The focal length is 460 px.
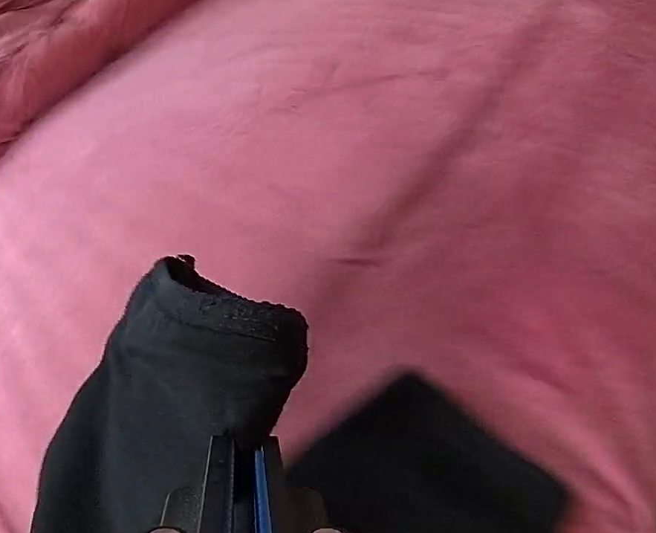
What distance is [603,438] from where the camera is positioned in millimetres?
201

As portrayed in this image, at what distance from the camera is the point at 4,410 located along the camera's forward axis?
32.1 cm

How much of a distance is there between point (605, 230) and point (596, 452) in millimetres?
154

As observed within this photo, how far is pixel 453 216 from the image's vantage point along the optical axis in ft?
1.056

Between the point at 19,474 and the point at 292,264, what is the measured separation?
0.275 m

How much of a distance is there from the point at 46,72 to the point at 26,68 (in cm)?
5.2

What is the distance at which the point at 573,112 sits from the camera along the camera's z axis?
1.179 feet

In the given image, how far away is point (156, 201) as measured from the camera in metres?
0.438

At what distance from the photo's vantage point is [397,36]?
515 millimetres

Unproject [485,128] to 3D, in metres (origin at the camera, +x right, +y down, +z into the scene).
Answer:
(0.140, -0.121, 0.372)

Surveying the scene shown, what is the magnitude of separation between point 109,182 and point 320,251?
0.321m

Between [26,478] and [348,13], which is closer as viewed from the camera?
[26,478]

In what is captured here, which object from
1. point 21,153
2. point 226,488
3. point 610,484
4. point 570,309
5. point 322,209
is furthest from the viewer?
point 21,153

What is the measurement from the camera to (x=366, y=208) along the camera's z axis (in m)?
0.347

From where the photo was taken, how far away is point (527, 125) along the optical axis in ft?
1.188

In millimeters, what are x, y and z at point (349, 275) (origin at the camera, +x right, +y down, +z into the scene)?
(15, 6, 313)

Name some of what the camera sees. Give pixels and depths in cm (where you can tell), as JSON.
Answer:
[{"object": "rumpled rose duvet", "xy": [64, 25], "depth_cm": 84.6}, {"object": "pants", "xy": [184, 388]}]

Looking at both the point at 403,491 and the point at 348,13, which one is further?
the point at 348,13
